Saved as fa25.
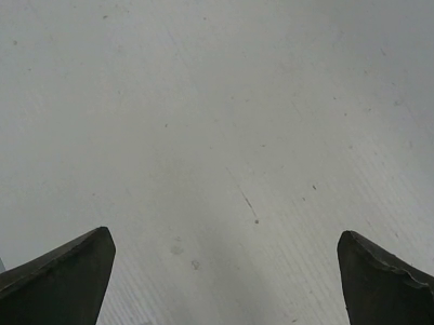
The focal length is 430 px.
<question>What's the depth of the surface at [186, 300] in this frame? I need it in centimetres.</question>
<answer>26.1 cm</answer>
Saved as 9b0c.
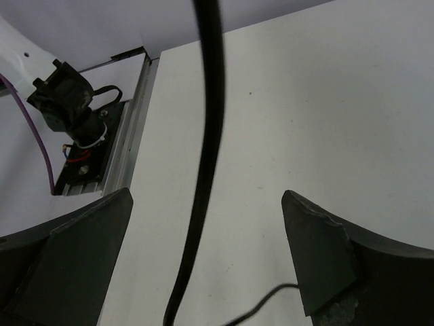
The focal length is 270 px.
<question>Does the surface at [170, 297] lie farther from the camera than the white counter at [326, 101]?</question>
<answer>Nope</answer>
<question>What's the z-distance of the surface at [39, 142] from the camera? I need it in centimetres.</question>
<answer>44.5 cm</answer>
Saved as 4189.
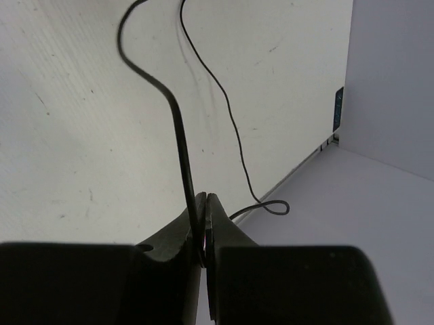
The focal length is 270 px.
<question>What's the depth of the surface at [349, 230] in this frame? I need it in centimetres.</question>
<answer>52.9 cm</answer>
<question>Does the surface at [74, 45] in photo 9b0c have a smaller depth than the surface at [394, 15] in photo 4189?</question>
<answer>Nope</answer>
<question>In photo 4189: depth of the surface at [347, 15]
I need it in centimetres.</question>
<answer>49.0 cm</answer>
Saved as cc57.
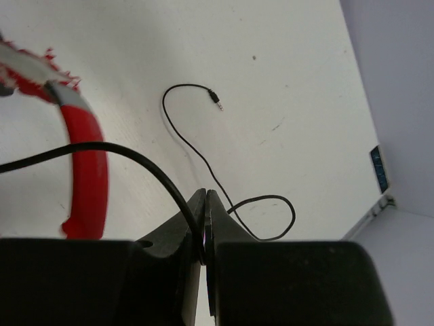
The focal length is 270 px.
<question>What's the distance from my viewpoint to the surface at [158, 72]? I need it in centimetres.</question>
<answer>33.5 cm</answer>
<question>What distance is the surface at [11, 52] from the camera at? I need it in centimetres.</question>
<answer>12.8 cm</answer>
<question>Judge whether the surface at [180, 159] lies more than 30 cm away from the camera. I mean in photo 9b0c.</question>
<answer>Yep</answer>
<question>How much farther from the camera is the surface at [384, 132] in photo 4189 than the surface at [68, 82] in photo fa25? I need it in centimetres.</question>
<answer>28.4 cm</answer>
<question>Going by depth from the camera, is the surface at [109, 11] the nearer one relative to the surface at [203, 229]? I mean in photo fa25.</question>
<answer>Nope</answer>
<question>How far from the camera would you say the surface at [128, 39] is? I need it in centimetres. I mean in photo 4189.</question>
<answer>26.4 cm</answer>
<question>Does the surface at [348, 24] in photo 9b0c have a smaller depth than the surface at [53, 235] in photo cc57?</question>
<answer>Nope</answer>
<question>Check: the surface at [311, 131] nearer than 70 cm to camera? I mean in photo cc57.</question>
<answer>Yep</answer>
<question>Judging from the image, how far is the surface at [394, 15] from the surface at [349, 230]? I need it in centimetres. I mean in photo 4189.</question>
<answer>40.0 cm</answer>
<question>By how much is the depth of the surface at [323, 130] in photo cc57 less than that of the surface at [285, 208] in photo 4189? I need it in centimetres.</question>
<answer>11.8 cm</answer>
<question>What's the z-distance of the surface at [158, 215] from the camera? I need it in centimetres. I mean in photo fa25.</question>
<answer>27.7 cm</answer>
